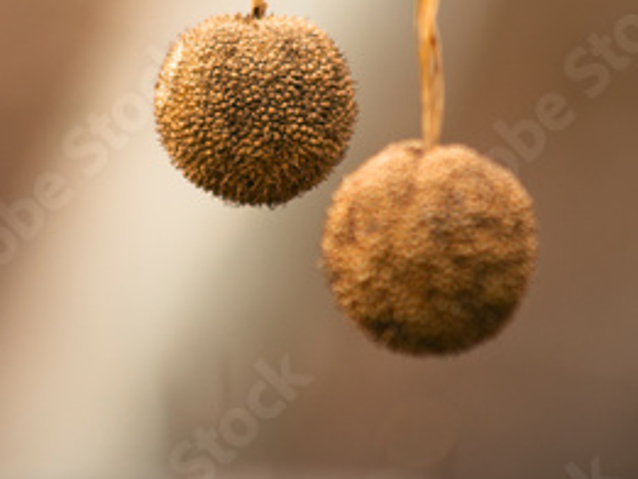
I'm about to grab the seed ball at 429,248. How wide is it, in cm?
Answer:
About 2.7 centimetres.
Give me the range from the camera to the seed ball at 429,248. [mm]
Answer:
Somewhere near 219 millimetres.
